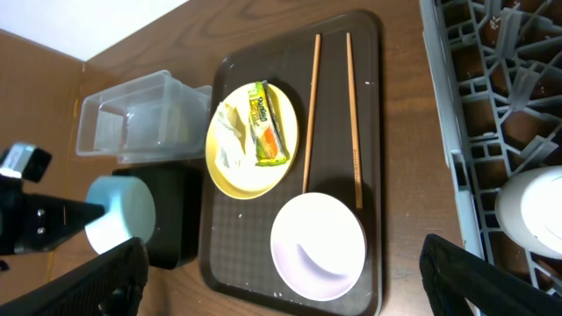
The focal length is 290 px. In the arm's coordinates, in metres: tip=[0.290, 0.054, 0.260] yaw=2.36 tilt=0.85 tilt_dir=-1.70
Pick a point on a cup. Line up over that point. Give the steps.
Cup: pixel (531, 211)
Spot straight below the gripper: (418, 231)
Error right in the image ≈ 0.085 m
Error up in the image ≈ 0.019 m
Image right, in the arm's axes = (cos(yaw), sin(yaw)) = (cos(2.36), sin(2.36)) = (-0.710, 0.704)
Image up, in the arm's axes = (-sin(yaw), cos(yaw)) = (-0.704, -0.710)
Move = error right × image right + error up × image up = 0.085 × (-0.710, 0.704) + 0.019 × (-0.704, -0.710) = (-0.074, 0.046) m
New position = tip + move = (0.290, 0.054) + (-0.074, 0.046) = (0.216, 0.100) m
Distance to move = √((-0.074)² + 0.046²) = 0.087 m
Lined up to begin with (within 0.02 m)? 0.087 ≥ 0.02, so no
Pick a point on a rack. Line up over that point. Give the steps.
Rack: pixel (500, 79)
Spot straight below the gripper: (418, 231)
Error right in the image ≈ 0.090 m
Error up in the image ≈ 0.148 m
Image right, in the arm's axes = (cos(yaw), sin(yaw)) = (cos(2.36), sin(2.36)) = (-0.710, 0.704)
Image up, in the arm's axes = (-sin(yaw), cos(yaw)) = (-0.704, -0.710)
Move = error right × image right + error up × image up = 0.090 × (-0.710, 0.704) + 0.148 × (-0.704, -0.710) = (-0.168, -0.042) m
New position = tip + move = (0.290, 0.054) + (-0.168, -0.042) = (0.122, 0.012) m
Distance to move = √((-0.168)² + (-0.042)²) = 0.173 m
Lined up to begin with (within 0.02 m)? 0.173 ≥ 0.02, so no
